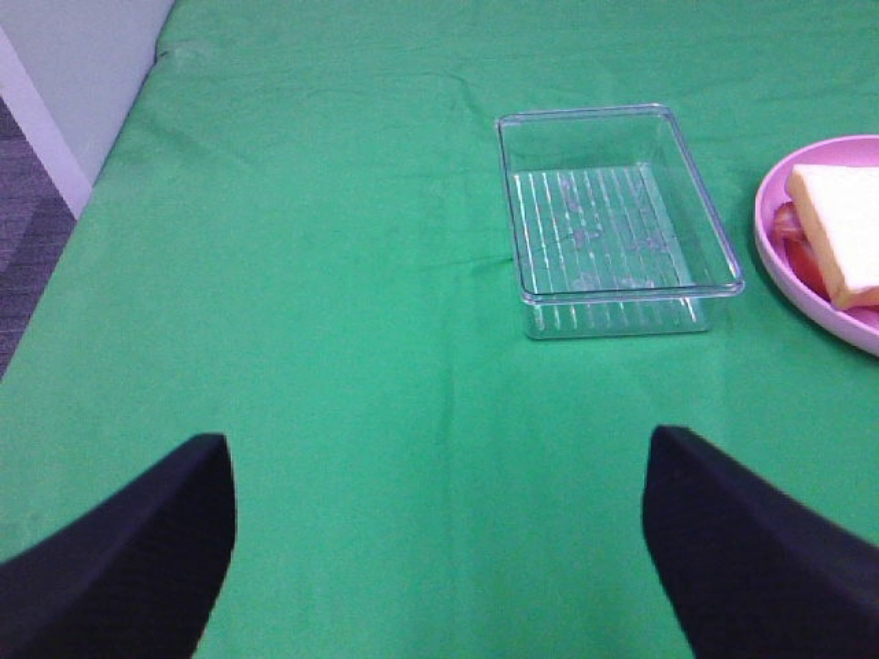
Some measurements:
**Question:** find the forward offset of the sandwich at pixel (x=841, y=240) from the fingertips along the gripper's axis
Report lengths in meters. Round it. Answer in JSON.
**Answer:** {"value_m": 0.30}

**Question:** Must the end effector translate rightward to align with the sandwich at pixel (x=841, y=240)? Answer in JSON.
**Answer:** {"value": true}

